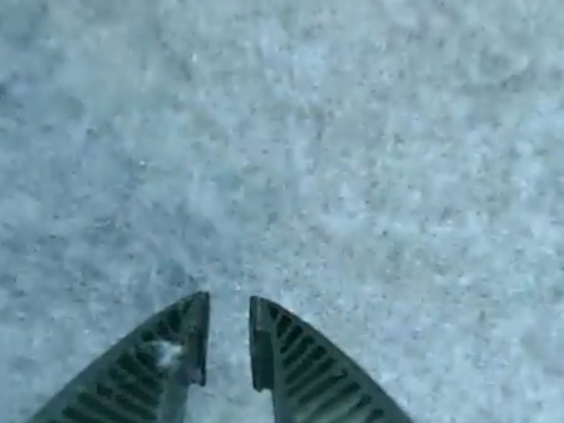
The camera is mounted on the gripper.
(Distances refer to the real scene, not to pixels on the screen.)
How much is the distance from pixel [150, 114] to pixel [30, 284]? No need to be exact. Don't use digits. Forty-eight millimetres
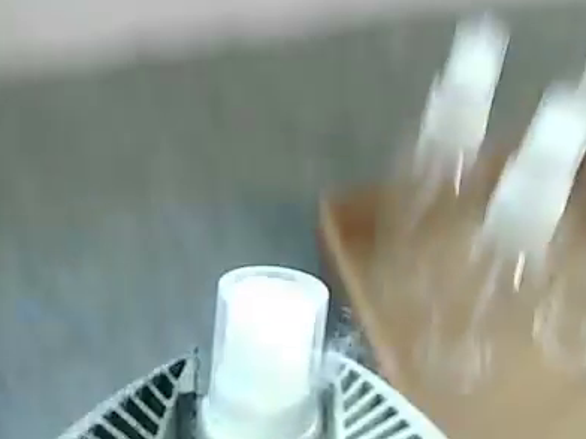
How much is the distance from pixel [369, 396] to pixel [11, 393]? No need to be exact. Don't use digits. Two hundred sixty millimetres
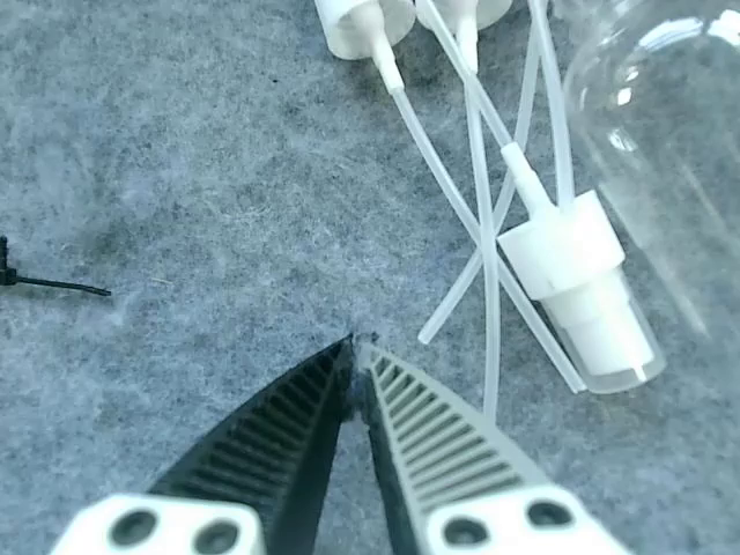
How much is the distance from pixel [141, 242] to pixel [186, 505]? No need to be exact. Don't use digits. Ninety millimetres
